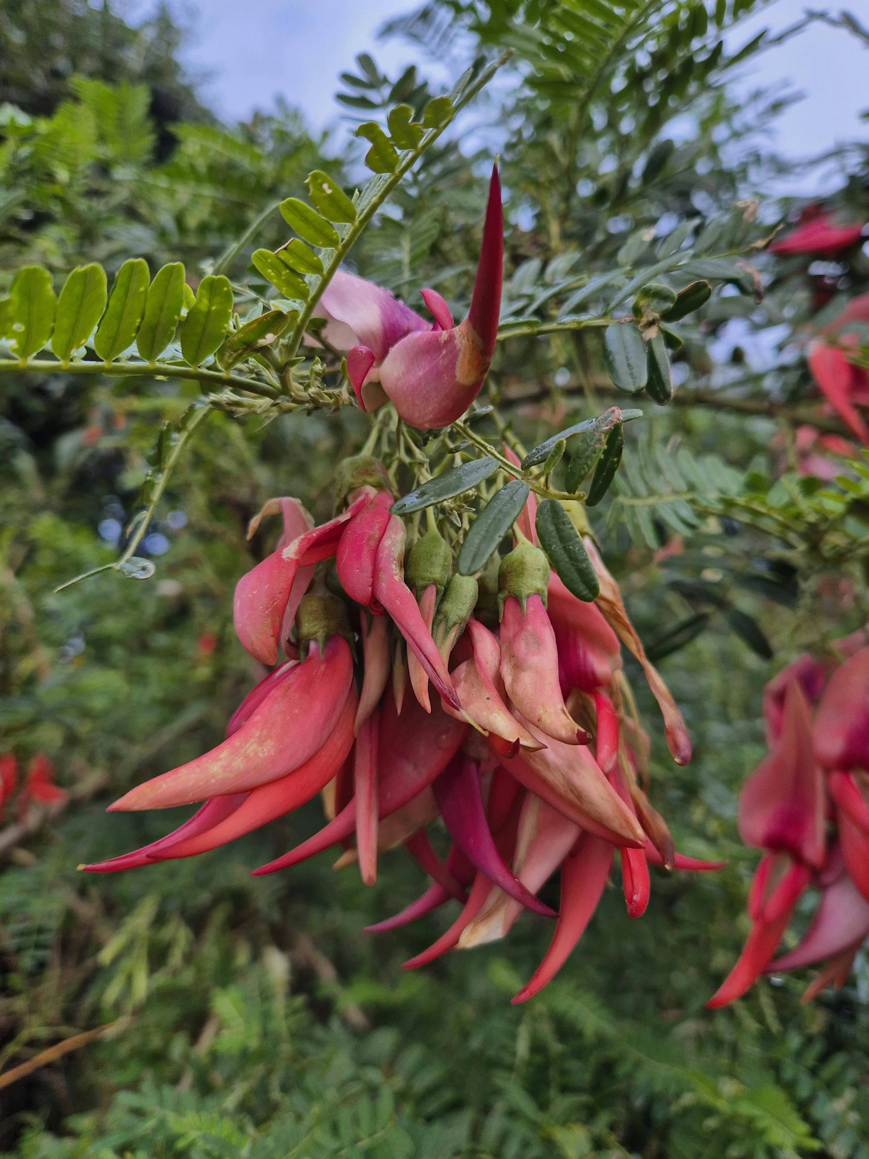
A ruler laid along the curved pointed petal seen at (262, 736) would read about 5 centimeters.
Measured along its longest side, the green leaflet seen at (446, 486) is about 2 centimeters.
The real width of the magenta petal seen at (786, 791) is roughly 2 centimeters.
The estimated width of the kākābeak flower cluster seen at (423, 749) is 11 centimeters.
